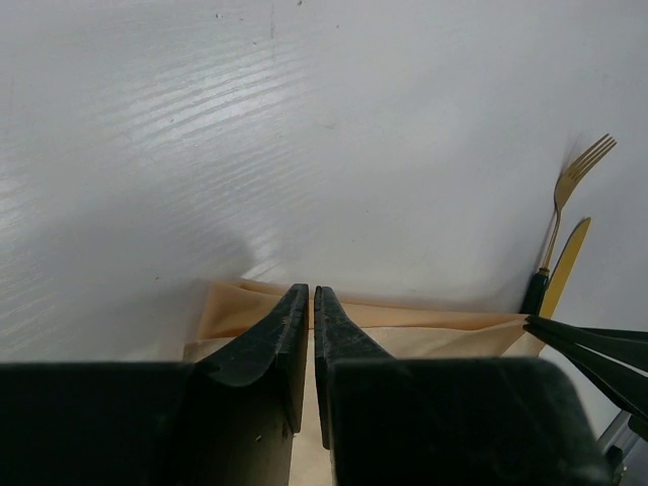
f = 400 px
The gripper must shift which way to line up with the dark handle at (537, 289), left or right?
Right for the dark handle at (537, 289).
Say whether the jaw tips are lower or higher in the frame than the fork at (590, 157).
In the frame, the jaw tips appear lower than the fork at (590, 157).
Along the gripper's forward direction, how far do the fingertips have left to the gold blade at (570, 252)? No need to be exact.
5 inches or so.
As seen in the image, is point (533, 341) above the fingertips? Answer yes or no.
No.
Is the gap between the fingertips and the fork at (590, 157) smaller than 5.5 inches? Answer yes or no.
No
